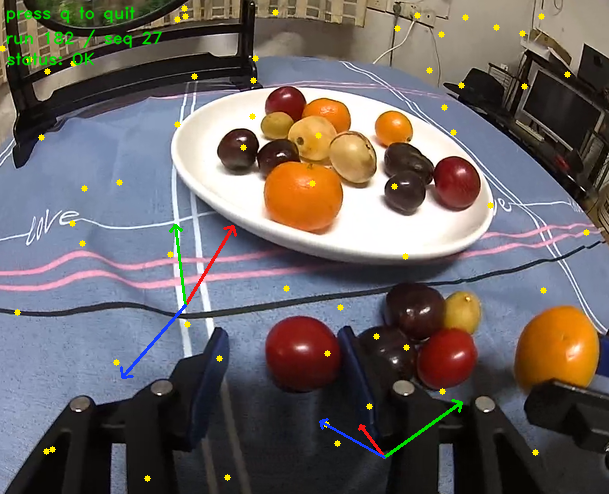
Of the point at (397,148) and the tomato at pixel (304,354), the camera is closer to the tomato at pixel (304,354).
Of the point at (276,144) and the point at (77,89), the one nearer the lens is the point at (276,144).
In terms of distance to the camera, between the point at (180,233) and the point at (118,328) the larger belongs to the point at (180,233).
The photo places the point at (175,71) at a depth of 12 inches.
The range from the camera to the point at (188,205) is 7 inches.
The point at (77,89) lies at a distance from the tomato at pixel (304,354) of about 17 inches.
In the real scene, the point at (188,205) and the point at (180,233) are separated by 1 inch, point to point.
